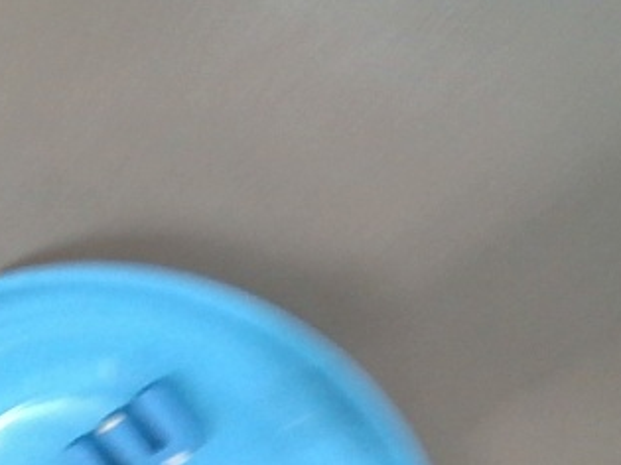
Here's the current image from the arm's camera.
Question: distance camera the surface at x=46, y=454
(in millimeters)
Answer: 217 mm

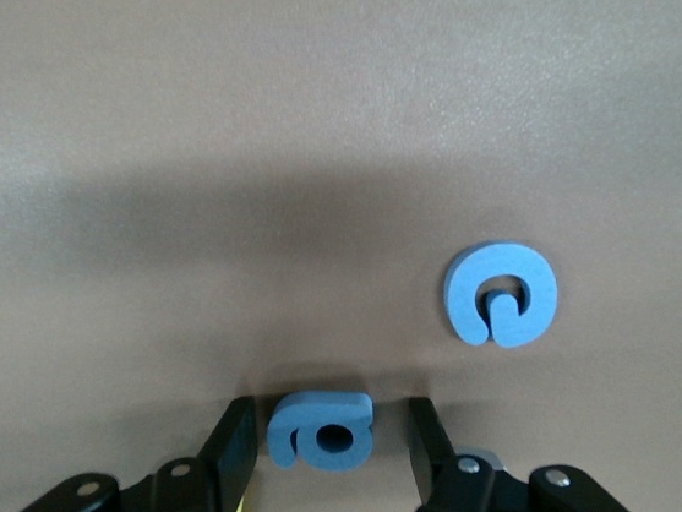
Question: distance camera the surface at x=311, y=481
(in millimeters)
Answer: 159 mm

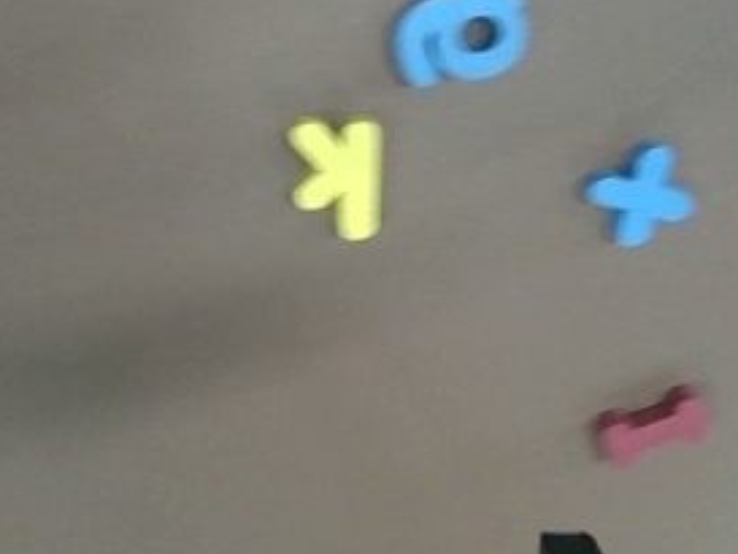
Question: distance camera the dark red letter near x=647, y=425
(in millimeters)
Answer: 333 mm

